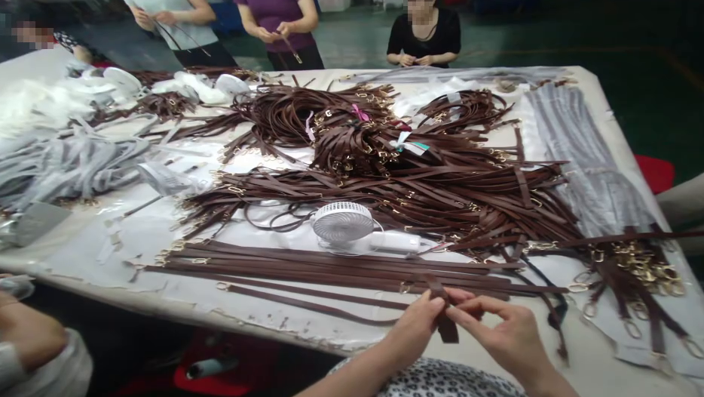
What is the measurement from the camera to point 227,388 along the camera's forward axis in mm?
786

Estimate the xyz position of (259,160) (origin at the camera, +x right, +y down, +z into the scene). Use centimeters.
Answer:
(-42.9, -22.9, 118.1)

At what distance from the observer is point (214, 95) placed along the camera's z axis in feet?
5.72

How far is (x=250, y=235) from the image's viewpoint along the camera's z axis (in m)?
0.85

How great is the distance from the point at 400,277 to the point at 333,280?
0.20 m

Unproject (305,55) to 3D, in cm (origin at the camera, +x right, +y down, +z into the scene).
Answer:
(-32.4, -136.4, 189.2)

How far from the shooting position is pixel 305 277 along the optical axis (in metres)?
0.70

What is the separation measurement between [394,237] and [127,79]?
8.151 feet

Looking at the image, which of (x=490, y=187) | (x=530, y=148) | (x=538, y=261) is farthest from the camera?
(x=530, y=148)

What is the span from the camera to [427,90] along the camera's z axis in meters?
1.36

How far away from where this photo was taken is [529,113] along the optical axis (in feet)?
3.66

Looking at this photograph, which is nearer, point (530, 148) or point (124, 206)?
point (530, 148)

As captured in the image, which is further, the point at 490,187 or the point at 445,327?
the point at 490,187

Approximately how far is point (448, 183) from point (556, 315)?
561 mm

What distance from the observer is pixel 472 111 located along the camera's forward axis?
108.0cm

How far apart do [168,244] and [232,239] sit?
0.26 metres

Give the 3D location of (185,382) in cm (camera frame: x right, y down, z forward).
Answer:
(-58.2, 85.9, 81.0)

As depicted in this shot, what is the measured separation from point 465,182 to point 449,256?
34.0 centimetres

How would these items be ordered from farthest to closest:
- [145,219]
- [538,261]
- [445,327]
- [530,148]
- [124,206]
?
[124,206] → [145,219] → [530,148] → [538,261] → [445,327]

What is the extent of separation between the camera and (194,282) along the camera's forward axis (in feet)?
2.48

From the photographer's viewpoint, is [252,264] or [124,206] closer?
[252,264]

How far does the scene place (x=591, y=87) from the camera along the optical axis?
122.5 centimetres

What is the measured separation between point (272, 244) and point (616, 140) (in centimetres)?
148.2
